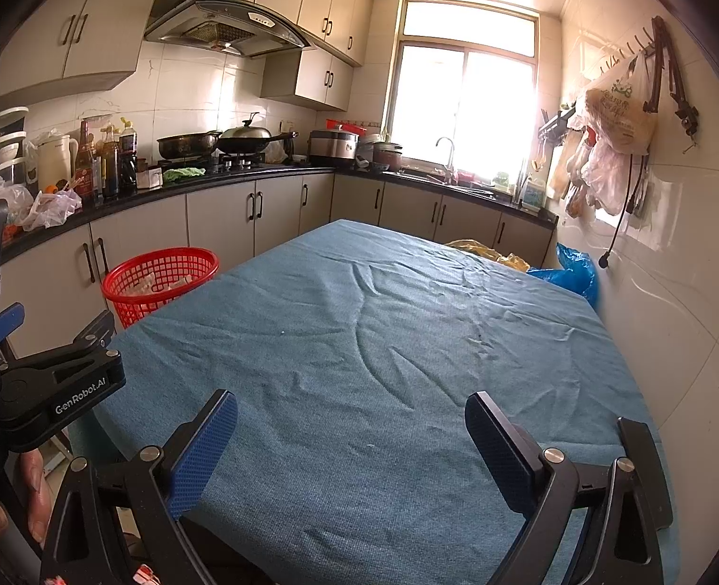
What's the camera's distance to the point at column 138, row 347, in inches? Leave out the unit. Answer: 9
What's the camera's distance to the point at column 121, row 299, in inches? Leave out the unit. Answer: 11
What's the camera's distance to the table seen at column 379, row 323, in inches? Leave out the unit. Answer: 14
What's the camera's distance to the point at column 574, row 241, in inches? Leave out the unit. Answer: 41
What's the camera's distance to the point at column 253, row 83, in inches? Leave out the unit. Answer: 58
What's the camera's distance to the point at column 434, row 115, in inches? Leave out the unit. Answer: 77
